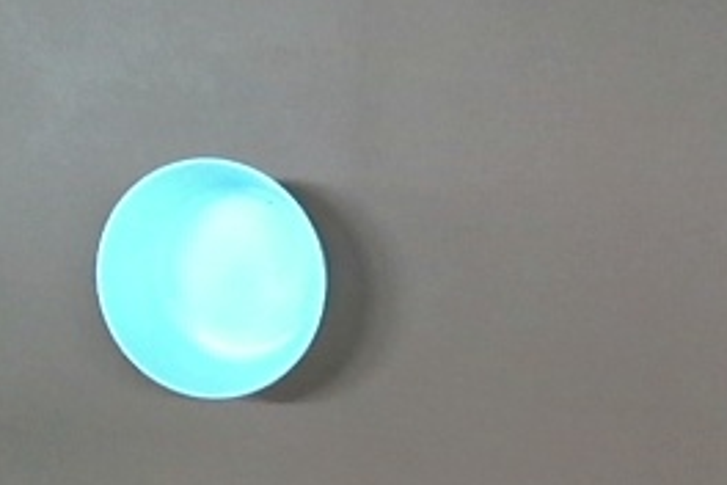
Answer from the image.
Measure the width of the sky blue bowl at (207, 257) from the image.
1. 17.4 cm
2. 11.6 cm
Answer: 2
